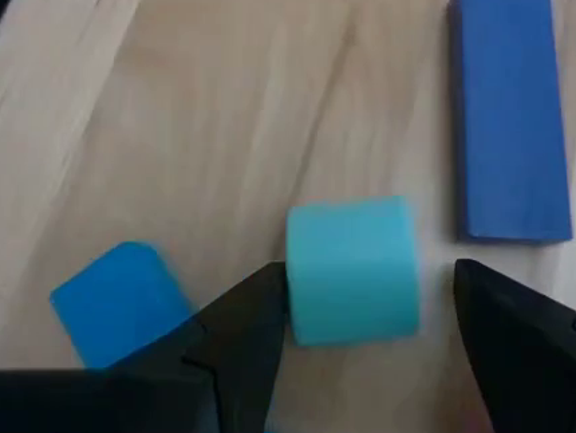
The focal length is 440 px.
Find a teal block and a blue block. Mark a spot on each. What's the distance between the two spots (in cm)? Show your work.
Teal block: pixel (352, 271), depth ≈ 9.6 cm
Blue block: pixel (119, 300), depth ≈ 10.2 cm
Gap in the image plane ≈ 5.5 cm
Depth gap = 10.2 − 9.6 = 0.6 cm
Total distance = √(gap in the image plane² + depth gap²) = √(5.5² + 0.6²) = 5.5 cm
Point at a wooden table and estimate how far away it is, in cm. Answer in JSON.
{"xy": [235, 107], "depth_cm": 12.7}
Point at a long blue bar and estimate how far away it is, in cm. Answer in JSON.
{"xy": [509, 105], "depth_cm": 10.8}
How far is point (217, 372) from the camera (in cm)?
6.0
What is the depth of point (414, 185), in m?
0.118
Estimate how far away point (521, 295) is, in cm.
8.3
